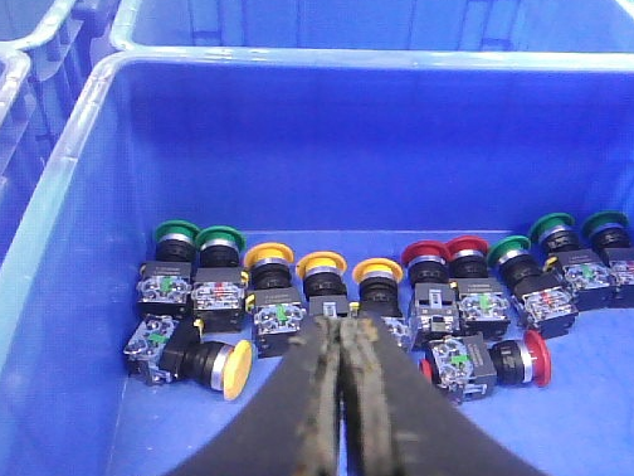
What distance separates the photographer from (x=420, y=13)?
2.380 ft

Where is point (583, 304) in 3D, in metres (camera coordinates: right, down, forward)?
(0.203, 0.050, 0.468)

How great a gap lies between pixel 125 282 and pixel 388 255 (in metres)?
0.207

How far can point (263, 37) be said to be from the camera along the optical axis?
736 millimetres

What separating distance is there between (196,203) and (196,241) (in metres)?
0.036

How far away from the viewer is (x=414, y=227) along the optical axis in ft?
1.721

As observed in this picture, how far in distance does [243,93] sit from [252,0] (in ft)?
1.077

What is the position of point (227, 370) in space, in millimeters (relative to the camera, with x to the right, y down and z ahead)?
(-56, 82, 390)

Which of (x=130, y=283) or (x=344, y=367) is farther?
(x=130, y=283)

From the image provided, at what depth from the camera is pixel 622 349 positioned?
1.477 feet

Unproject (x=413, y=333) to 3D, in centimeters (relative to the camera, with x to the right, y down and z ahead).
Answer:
(6.8, 6.7, 43.5)

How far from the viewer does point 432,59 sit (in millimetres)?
429

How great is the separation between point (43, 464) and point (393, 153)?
30.7 cm

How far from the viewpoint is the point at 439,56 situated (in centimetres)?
43.3

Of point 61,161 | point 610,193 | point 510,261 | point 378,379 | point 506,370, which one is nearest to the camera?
point 378,379

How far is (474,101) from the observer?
1.444ft

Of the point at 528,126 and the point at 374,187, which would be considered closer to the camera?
the point at 528,126

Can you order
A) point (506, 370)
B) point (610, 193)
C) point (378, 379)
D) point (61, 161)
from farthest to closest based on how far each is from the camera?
1. point (610, 193)
2. point (506, 370)
3. point (61, 161)
4. point (378, 379)

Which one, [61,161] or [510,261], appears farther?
[510,261]

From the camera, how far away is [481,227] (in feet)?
1.733

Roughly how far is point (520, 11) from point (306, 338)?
0.716 metres

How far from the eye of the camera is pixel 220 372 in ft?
1.282

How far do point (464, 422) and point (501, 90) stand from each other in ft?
1.304
